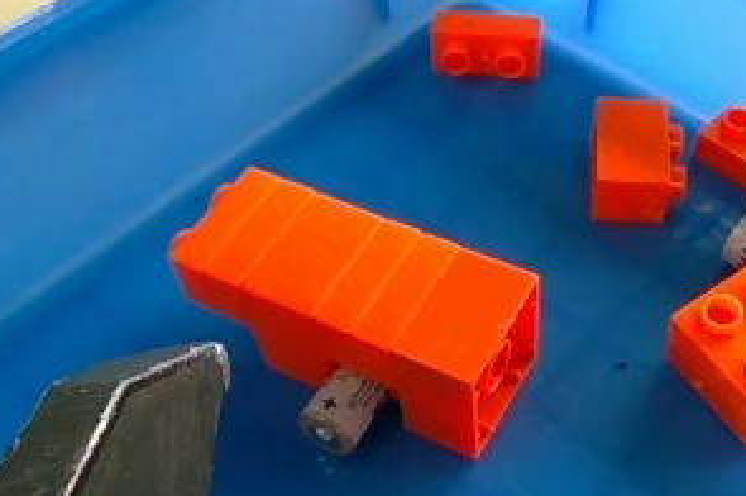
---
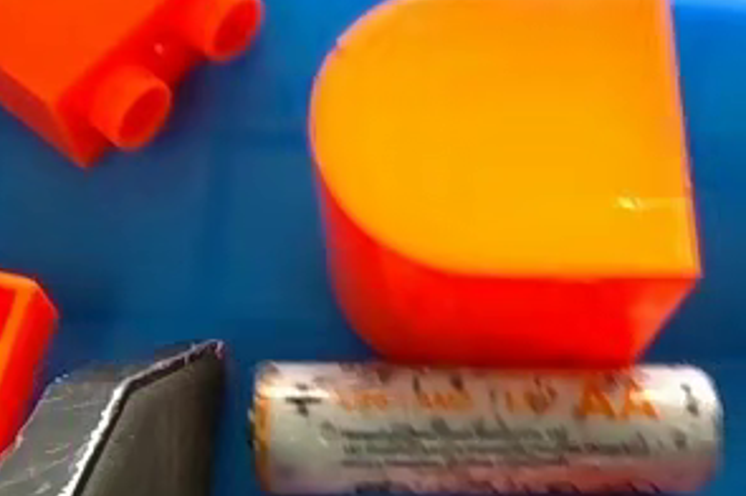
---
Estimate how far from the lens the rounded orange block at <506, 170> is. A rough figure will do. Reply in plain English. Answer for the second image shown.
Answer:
I'd estimate 4 inches.
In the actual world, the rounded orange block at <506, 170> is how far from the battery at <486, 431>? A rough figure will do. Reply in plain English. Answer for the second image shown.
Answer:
Best guess: 1 inch.
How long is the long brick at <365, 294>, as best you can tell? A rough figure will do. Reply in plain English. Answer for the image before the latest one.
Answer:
My estimate is 3 inches.
